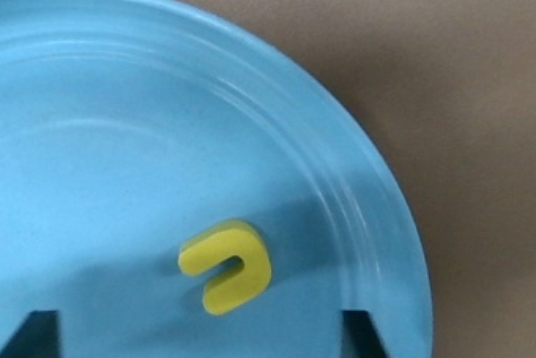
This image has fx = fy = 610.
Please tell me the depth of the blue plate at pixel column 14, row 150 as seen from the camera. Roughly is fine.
The z-distance from the camera to the blue plate at pixel column 14, row 150 is 178 millimeters.
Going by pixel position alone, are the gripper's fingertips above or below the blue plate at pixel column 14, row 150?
In the picture, the gripper's fingertips are below the blue plate at pixel column 14, row 150.
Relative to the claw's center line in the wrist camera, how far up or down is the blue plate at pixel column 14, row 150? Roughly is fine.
On the wrist cam picture, the blue plate at pixel column 14, row 150 is away from where the fingers aim, vertically, by 47 millimeters up.
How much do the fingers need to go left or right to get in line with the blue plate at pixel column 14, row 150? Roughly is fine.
Relative to the jaws, the side-to-side position of the blue plate at pixel column 14, row 150 is 55 millimeters to the left.
